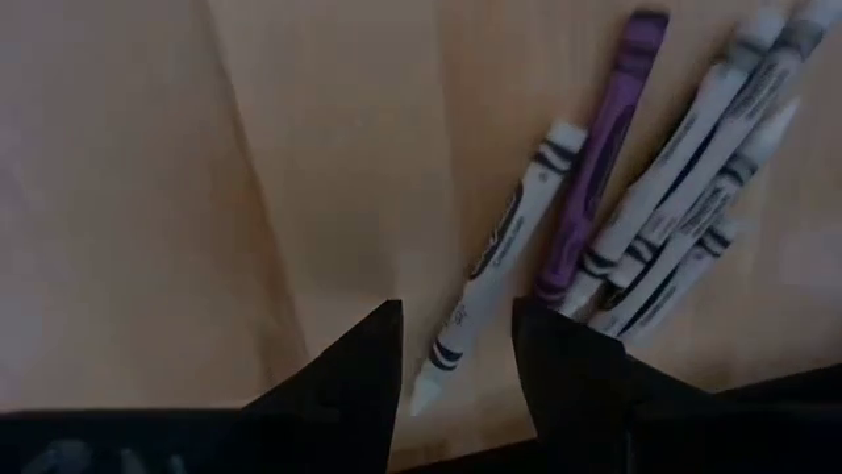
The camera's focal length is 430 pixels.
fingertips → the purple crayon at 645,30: 8.1 centimeters
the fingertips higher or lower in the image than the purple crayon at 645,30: lower
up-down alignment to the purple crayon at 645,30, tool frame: 6.8 centimeters up
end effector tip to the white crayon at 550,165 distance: 4.5 centimeters
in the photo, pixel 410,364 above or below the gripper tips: below
